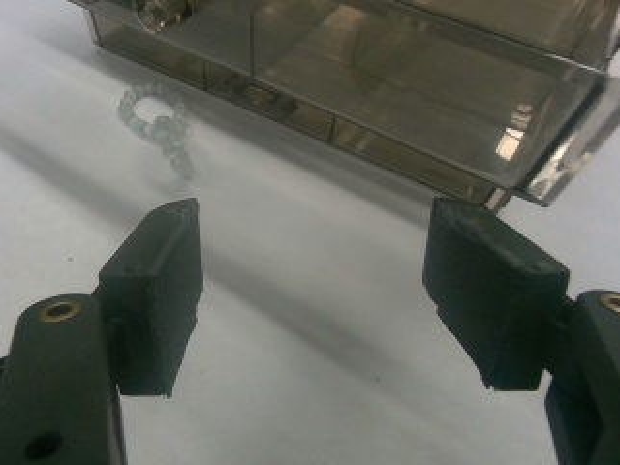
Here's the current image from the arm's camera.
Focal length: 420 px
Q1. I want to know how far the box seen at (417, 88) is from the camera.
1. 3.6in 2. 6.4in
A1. 1. 3.6in

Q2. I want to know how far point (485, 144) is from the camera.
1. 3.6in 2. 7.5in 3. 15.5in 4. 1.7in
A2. 1. 3.6in

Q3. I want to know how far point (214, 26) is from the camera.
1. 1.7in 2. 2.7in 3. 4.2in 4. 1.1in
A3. 3. 4.2in

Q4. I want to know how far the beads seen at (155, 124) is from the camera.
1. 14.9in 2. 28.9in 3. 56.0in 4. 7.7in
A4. 4. 7.7in

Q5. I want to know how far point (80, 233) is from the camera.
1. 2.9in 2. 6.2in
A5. 2. 6.2in

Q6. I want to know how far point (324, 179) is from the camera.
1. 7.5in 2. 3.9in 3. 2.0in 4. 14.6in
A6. 1. 7.5in

